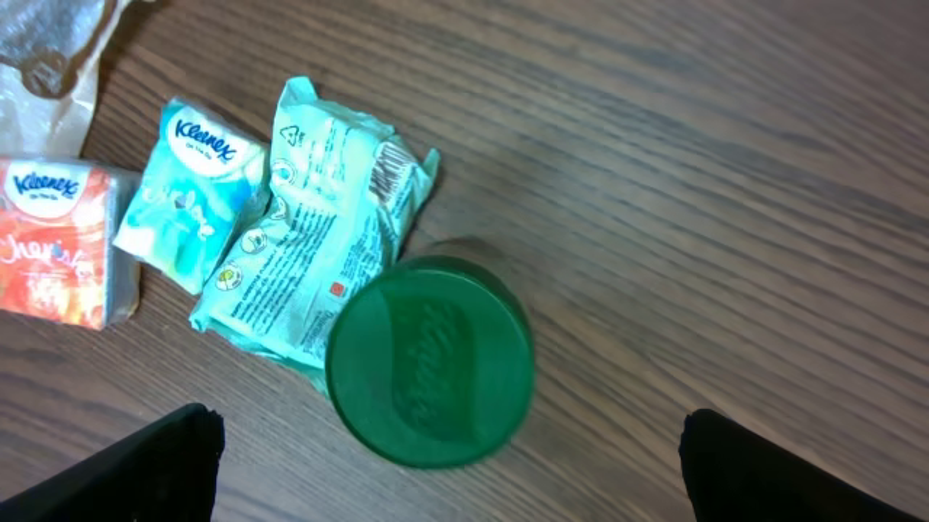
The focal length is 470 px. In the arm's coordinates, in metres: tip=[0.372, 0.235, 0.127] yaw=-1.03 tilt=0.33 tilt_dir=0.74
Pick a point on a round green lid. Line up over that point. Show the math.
Round green lid: pixel (430, 367)
Where the gripper would land: (471, 357)
Offset right in the image ~ -0.013 m
Offset up in the image ~ -0.004 m
Image right, in the arm's axes = (cos(yaw), sin(yaw)) = (cos(-1.03), sin(-1.03)) = (0.515, -0.857)
Image up, in the arm's axes = (-sin(yaw), cos(yaw)) = (0.857, 0.515)
Move = offset right * image right + offset up * image up = -0.013 * (0.515, -0.857) + (-0.004) * (0.857, 0.515) = (-0.010, 0.009) m
Target = tip + move = (0.372, 0.235) + (-0.010, 0.009) = (0.362, 0.244) m
Length of the move = sqrt((-0.010)**2 + 0.009**2) = 0.013 m
Lined up before moving (within 0.02 m)? 0.013 < 0.02, so yes
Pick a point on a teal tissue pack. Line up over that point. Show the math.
Teal tissue pack: pixel (201, 196)
Where the gripper would land: (471, 357)
Offset right in the image ~ -0.120 m
Offset up in the image ~ 0.049 m
Image right, in the arm's axes = (cos(yaw), sin(yaw)) = (cos(-1.03), sin(-1.03)) = (0.515, -0.857)
Image up, in the arm's axes = (-sin(yaw), cos(yaw)) = (0.857, 0.515)
Move = offset right * image right + offset up * image up = -0.120 * (0.515, -0.857) + 0.049 * (0.857, 0.515) = (-0.020, 0.128) m
Target = tip + move = (0.372, 0.235) + (-0.020, 0.128) = (0.352, 0.363) m
Length of the move = sqrt((-0.020)**2 + 0.128**2) = 0.130 m
Lined up before moving (within 0.02 m)? 0.130 >= 0.02, so no
